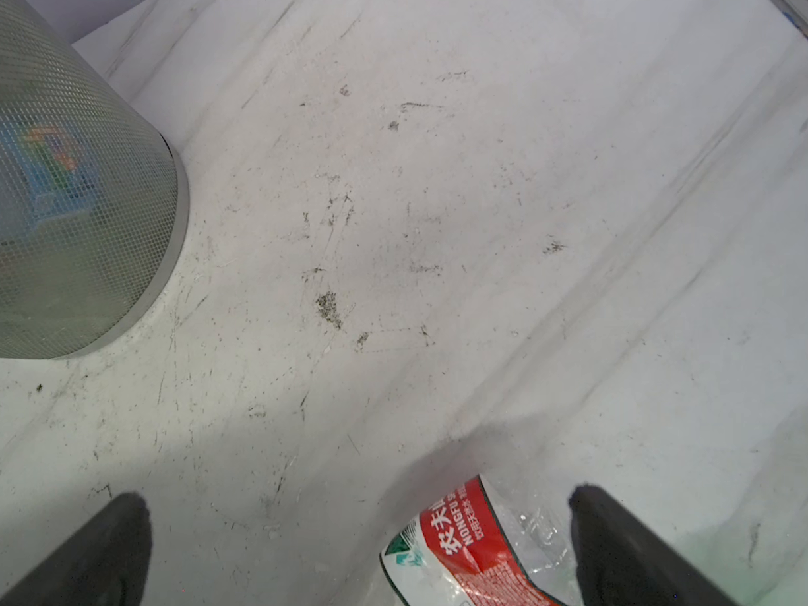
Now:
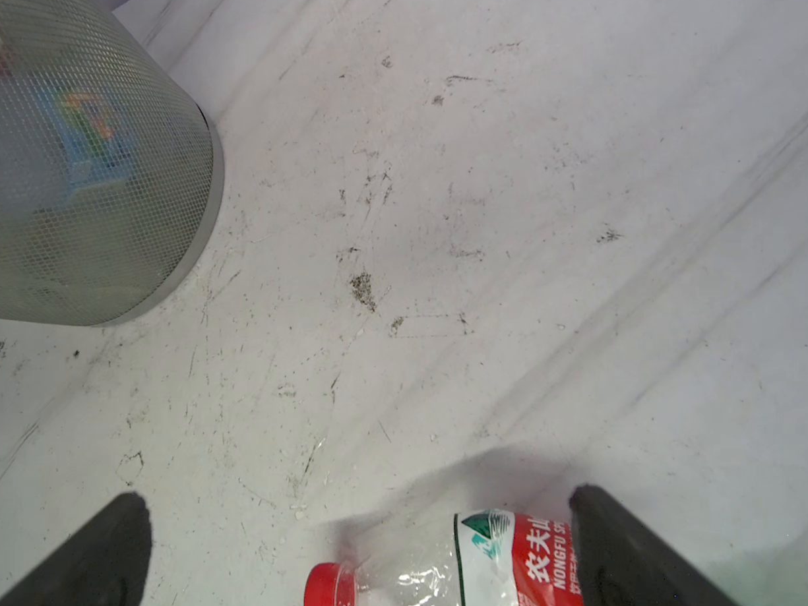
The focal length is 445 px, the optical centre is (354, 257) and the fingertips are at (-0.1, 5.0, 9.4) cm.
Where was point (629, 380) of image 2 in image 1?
[578, 380]
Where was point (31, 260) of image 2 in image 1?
out of view
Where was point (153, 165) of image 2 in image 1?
[117, 194]
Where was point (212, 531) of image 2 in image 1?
[184, 559]
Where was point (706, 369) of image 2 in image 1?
[645, 365]
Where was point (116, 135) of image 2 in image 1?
[79, 167]
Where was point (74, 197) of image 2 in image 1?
[37, 229]
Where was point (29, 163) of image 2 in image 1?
out of view
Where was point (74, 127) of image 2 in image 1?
[37, 160]
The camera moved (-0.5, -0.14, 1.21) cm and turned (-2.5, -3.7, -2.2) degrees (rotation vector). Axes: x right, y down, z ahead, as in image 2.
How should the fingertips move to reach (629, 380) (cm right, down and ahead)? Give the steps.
Same point in image 1: (578, 380)
Lens distortion: small
Without the rotation = (578, 380) rotated by (2.5, 3.7, 2.2) degrees = (608, 372)
Parallax in x = 608 - 629 = -21 px
Pixels from centre = 608 - 354 = 254 px
Depth = (focal length * move right - pixels from centre * move ahead) / parallax = (445 * (-0.5) - 254 * 1.21) / (-21) = (-222.5 - 307.34) / (-21) = -529.84 / (-21) = 25.2 cm
Right of the camera ≈ 15.6 cm
Down from the camera ≈ 6.5 cm
From the fingertips = (right, down, depth) - fingertips = (15.6, 6.5, 25.2) - (-0.1, 5.0, 9.4) = (15.7, 1.5, 15.8) cm
Between the fingers? no
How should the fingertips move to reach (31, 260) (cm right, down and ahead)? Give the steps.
Same point in image 1: out of view, so can't triangulate
Depth ≈ 25.5 cm
Right of the camera = (x - centre x) * depth / focal length = (31 - 354) * 25.5 / 445 = -18.5 cm
Down from the camera = (y - centre y) * depth / focal length = (260 - 257) * 25.5 / 445 = 0.2 cm
From the fingertips = (right, down, depth) - fingertips = (-18.5, 0.2, 25.5) - (-0.1, 5.0, 9.4) = (-18.4, -4.8, 16.1) cm
Between the fingers? no
